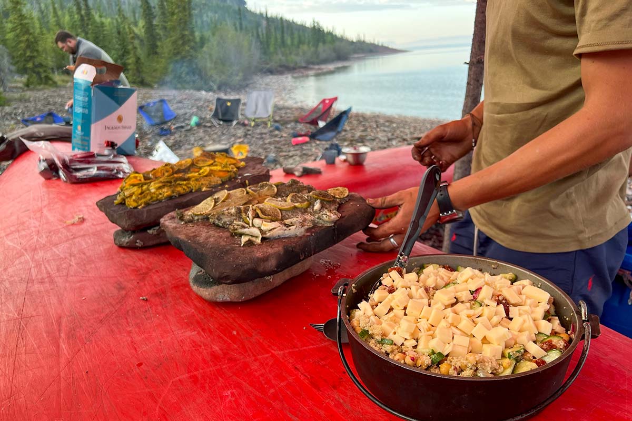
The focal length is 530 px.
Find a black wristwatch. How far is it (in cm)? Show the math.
Position in the image: (446, 206)
Opposite edges: (441, 183), (451, 221)
Size in pixels = √((451 − 441)² + (221 − 183)²) = 39 px
Physical size ≈ 6.5 cm
Depth = focal length × physical size / size in pixels = 530 × 6.5 / 39 = 88.3 cm
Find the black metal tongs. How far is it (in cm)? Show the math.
Position in the image: (417, 217)
Opposite edges: (370, 293), (437, 167)
Size in pixels = √((437 − 370)² + (293 − 167)²) = 143 px
Physical size ≈ 20.8 cm
Depth = focal length × physical size / size in pixels = 530 × 20.8 / 143 = 77.1 cm
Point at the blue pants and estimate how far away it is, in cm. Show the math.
Position in the image: (555, 266)
Opposite edges: (451, 238), (613, 276)
Size in pixels = √((613 − 451)² + (276 − 238)²) = 166 px
Physical size ≈ 29.5 cm
Depth = focal length × physical size / size in pixels = 530 × 29.5 / 166 = 94.2 cm
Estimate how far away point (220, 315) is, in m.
0.847
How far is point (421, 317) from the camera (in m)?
0.652
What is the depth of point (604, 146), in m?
0.727
